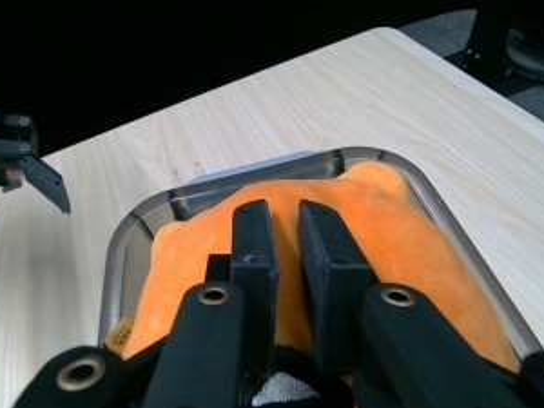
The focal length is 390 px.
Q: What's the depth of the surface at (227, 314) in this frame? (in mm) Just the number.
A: 65
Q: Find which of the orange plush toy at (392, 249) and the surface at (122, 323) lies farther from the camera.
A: surface at (122, 323)
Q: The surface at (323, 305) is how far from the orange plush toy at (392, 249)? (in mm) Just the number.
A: 31
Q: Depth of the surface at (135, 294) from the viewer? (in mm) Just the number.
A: 188
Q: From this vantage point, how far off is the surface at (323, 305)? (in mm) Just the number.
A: 77
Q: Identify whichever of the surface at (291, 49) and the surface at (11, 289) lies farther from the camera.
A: surface at (291, 49)
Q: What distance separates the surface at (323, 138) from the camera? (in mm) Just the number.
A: 417
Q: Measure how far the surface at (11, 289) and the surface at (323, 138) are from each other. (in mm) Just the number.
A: 334
